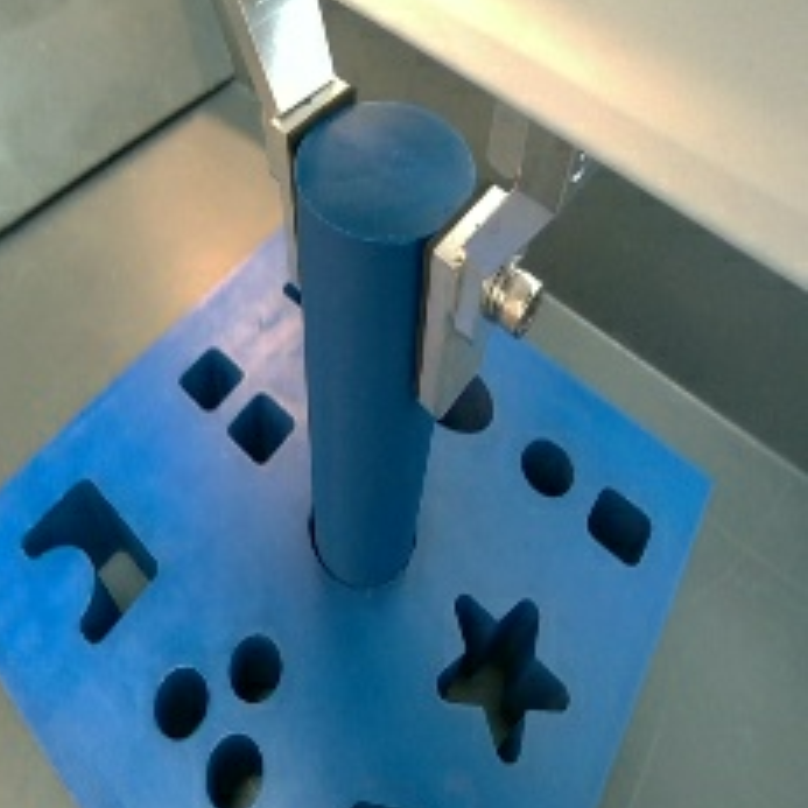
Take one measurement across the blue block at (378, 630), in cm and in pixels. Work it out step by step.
Actual size ~ 24.6 cm
Edges: (17, 476), (622, 735)
Apparent size = sqrt((622 - 17)**2 + (735 - 476)**2) = 658 px
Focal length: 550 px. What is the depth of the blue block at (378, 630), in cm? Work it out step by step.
Distance from the camera = focal length * actual size / apparent size = 550 * 24.6 / 658 = 20.6 cm
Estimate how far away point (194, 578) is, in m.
0.21
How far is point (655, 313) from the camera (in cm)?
31.8
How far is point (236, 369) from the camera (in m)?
0.26
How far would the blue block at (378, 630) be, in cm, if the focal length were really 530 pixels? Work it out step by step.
Distance from the camera = focal length * actual size / apparent size = 530 * 24.6 / 658 = 19.8 cm
